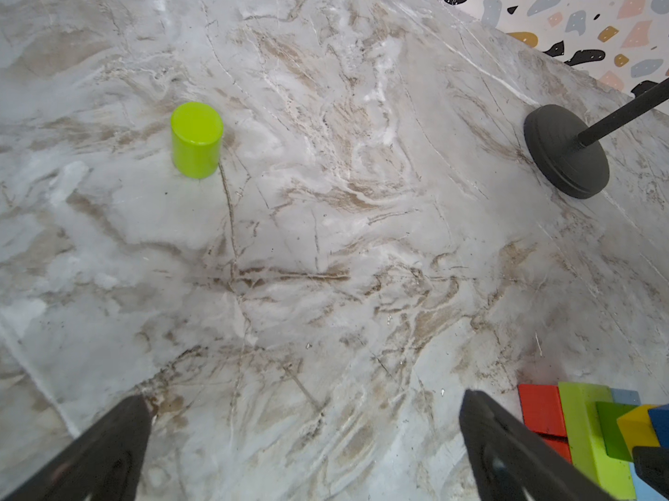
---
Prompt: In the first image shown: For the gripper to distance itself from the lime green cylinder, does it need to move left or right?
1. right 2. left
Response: 1

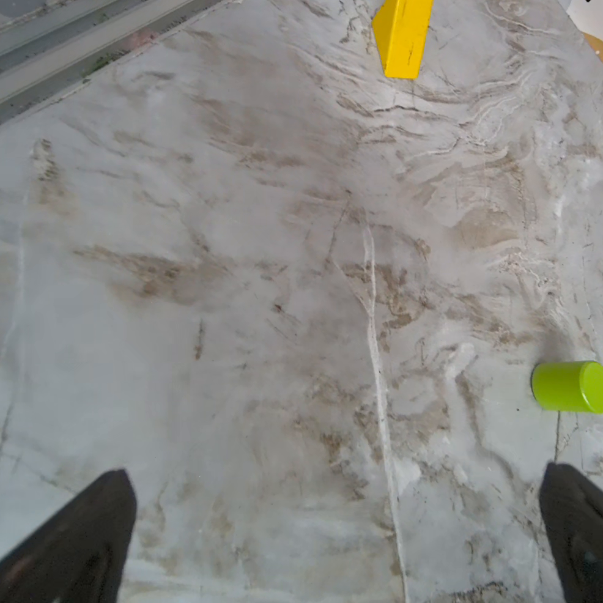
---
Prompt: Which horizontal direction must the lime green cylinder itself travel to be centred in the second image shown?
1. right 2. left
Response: 2

